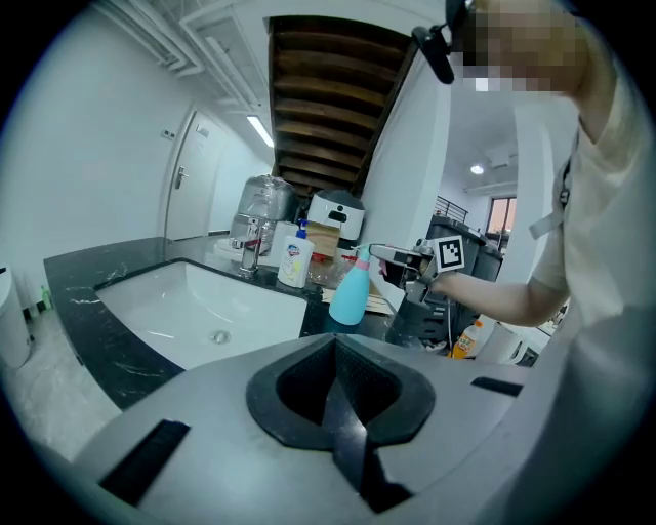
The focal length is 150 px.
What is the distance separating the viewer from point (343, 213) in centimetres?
132.0

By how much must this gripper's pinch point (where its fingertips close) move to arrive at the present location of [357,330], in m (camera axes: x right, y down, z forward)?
(0.051, 0.100, 0.208)

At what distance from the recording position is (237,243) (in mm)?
336

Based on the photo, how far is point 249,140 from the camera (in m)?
2.743

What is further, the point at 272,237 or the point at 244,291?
the point at 272,237

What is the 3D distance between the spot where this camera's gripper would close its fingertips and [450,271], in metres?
0.282

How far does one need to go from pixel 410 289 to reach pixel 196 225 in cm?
325.6

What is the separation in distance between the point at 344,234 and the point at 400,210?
1.915 ft

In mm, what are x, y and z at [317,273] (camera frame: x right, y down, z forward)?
(-90, 87, 1061)

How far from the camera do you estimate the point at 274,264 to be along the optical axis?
1.109m

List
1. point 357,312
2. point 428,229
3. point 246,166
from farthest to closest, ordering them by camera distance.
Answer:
point 246,166, point 428,229, point 357,312

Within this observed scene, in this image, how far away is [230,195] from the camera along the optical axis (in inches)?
113.10

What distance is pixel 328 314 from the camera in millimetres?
354

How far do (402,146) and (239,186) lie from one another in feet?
11.438

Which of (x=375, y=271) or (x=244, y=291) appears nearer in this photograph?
(x=244, y=291)

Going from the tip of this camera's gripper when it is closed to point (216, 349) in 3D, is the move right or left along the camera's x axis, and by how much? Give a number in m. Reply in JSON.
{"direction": "left", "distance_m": 0.302}

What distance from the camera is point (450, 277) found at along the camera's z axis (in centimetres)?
26.1

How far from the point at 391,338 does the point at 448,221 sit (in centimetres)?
89.8

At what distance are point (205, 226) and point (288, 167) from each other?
194.0 cm

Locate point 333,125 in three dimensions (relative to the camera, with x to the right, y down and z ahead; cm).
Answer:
(3.8, -157.5, 145.9)

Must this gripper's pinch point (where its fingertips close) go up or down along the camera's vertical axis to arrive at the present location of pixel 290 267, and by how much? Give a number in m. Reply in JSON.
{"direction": "up", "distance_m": 0.035}

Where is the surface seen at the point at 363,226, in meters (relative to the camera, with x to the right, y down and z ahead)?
(0.381, -0.401, 1.737)

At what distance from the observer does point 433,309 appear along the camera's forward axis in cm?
93.3

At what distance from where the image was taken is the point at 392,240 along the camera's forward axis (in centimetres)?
89.3

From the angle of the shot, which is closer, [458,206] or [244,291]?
[244,291]

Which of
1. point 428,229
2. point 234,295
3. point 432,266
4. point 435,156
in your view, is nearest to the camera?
point 432,266

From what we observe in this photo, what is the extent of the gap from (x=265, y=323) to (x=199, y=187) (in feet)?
9.574
